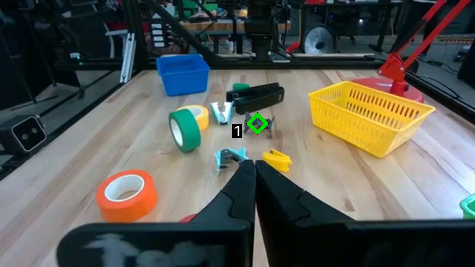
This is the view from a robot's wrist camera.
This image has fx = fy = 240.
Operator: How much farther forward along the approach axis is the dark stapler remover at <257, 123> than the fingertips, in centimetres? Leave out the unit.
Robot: 29.3
